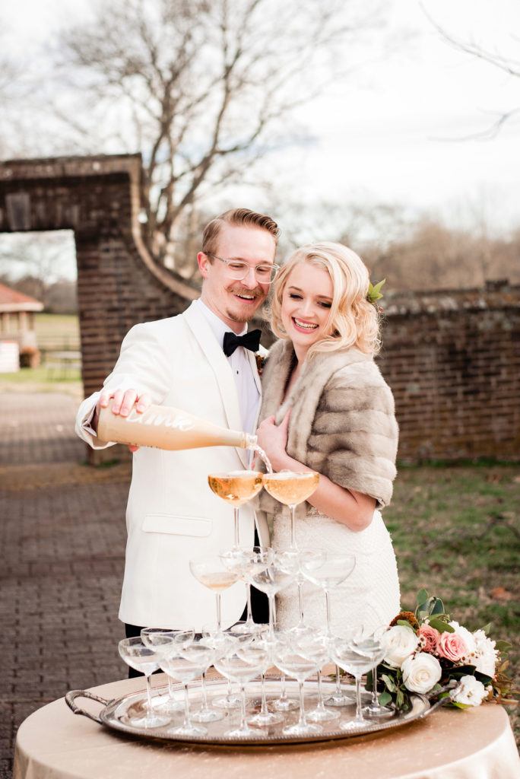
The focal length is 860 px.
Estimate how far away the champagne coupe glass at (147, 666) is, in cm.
222.7
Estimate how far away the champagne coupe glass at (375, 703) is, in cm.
221.5
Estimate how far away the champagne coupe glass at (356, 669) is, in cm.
217.0
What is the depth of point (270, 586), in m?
2.31
